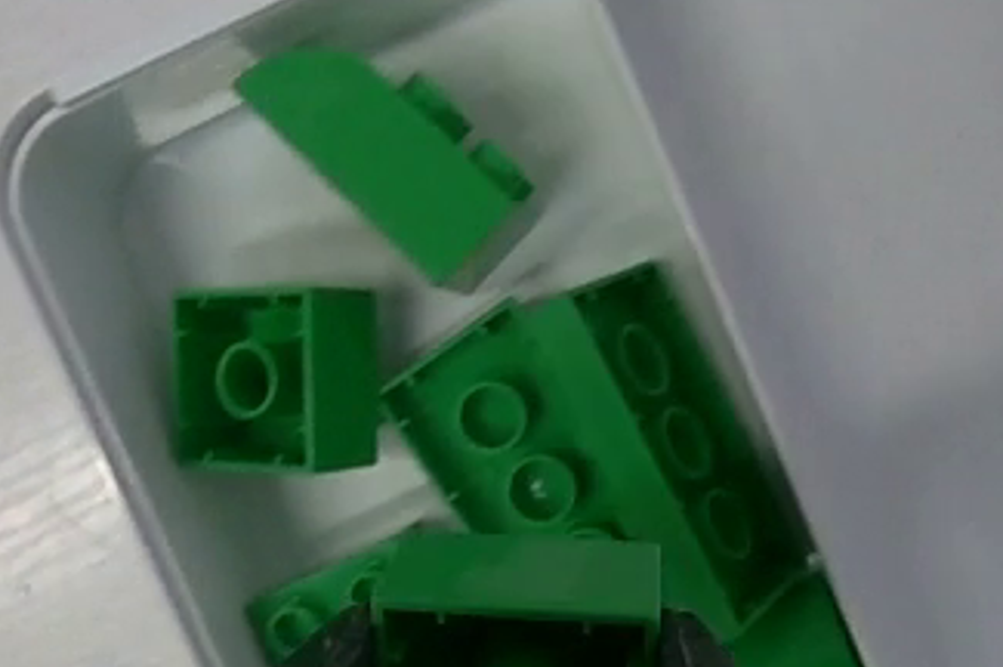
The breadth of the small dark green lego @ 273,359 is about 4 cm.
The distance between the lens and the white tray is 22 cm.
